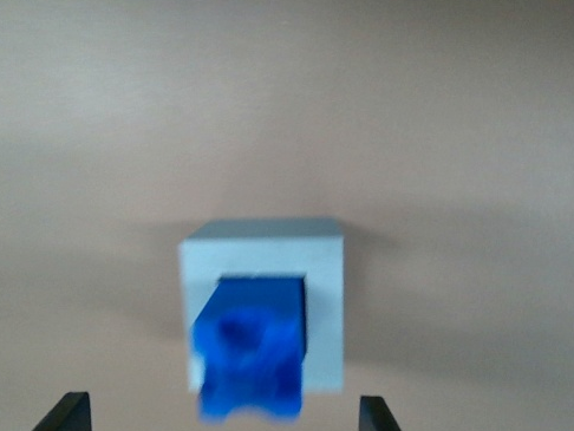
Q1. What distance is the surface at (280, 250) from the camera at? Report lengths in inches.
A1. About 10.2 inches

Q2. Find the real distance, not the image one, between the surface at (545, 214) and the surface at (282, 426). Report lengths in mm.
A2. About 256 millimetres

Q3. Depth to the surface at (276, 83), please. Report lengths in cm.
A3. About 32.6 centimetres

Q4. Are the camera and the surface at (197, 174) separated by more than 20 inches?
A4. No

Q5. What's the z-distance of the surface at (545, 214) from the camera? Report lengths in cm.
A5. About 33.2 centimetres

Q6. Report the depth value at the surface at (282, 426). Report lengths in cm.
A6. About 36.2 centimetres

